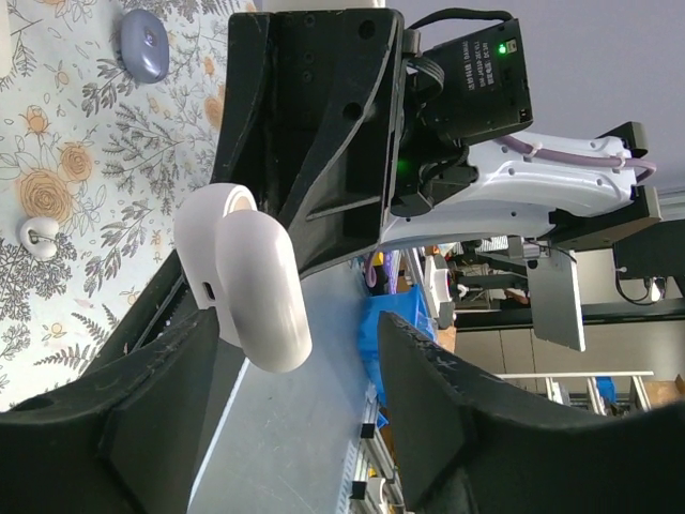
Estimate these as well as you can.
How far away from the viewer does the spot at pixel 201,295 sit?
Its depth is about 15.4 centimeters.
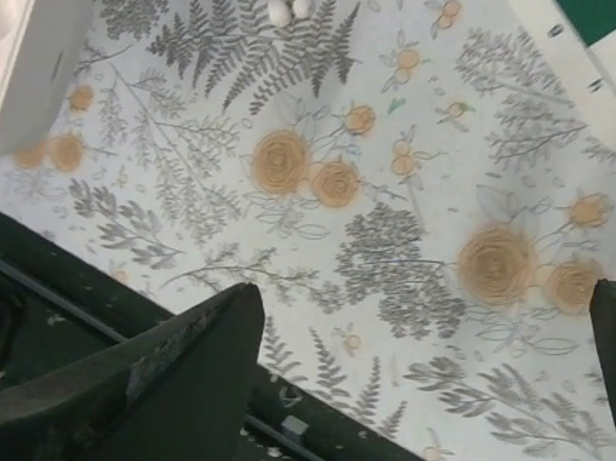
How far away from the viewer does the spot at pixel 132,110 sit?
Its depth is about 44.6 centimeters.
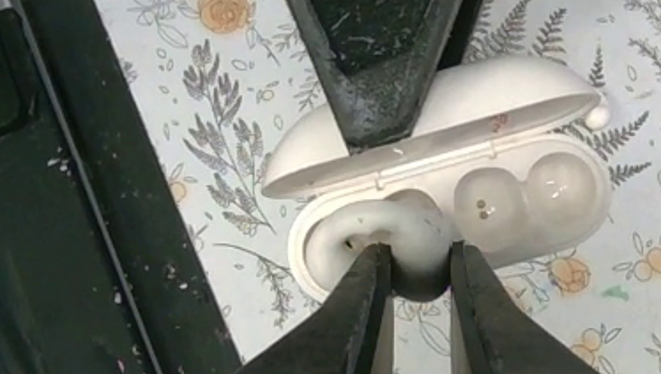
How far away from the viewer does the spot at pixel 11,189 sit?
Its depth is about 39.6 centimeters.
